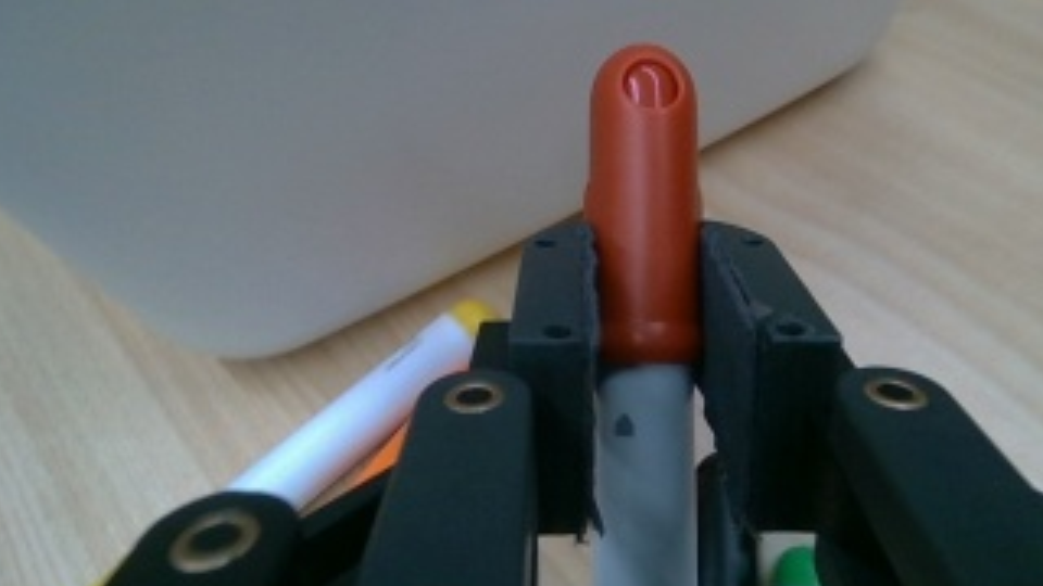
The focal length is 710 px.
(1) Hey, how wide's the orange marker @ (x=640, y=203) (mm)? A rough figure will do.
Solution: 18 mm
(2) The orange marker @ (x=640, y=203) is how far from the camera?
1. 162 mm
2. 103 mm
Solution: 2.
